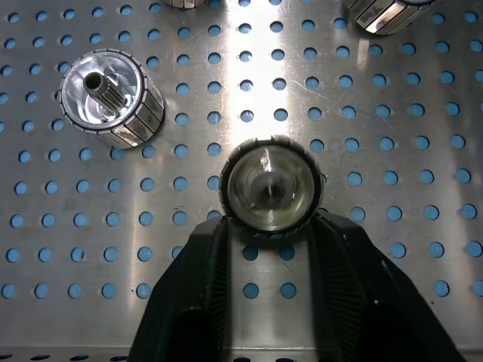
From the image, the width of the metal roller at pixel (109,99) is estimated at 3.4 cm.
